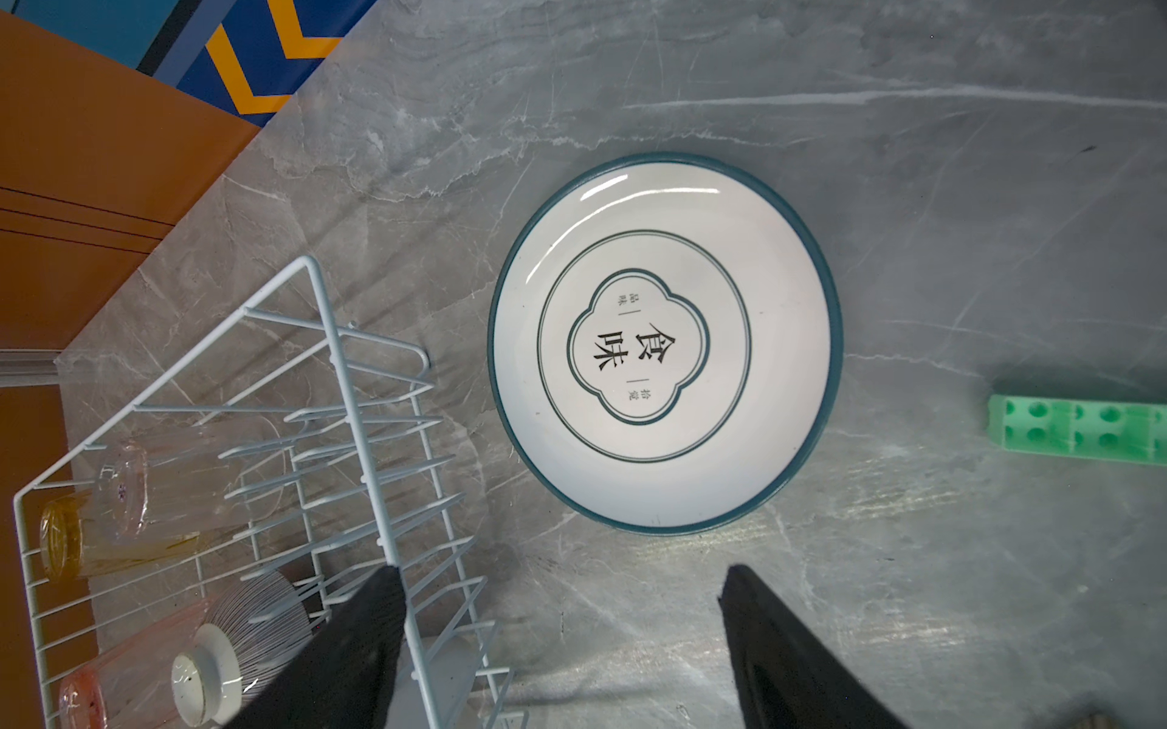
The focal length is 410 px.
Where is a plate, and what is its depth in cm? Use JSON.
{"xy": [666, 335], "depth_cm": 21.4}
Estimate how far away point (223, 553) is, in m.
0.423
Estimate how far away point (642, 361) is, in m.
0.220
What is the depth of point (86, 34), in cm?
31.3
